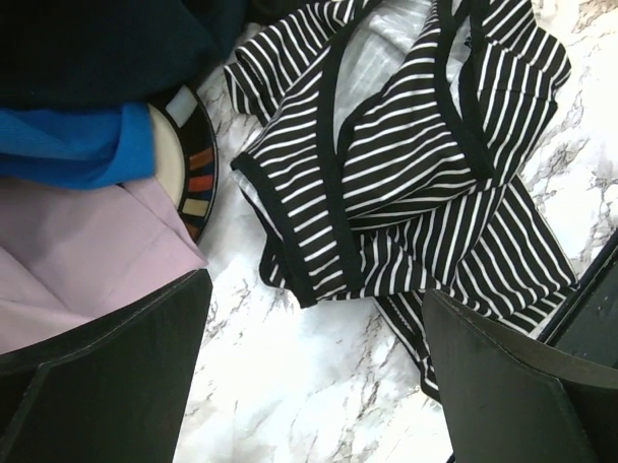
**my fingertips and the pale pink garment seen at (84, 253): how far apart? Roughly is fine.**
Close to 248 mm.

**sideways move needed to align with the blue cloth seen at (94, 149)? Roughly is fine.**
Roughly 166 mm to the left for the blue cloth seen at (94, 149).

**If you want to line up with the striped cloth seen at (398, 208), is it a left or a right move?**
From what I can see, right.

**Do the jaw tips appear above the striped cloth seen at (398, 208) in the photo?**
No.

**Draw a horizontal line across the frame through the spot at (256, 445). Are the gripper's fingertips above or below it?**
In the frame, the gripper's fingertips are above the spot at (256, 445).

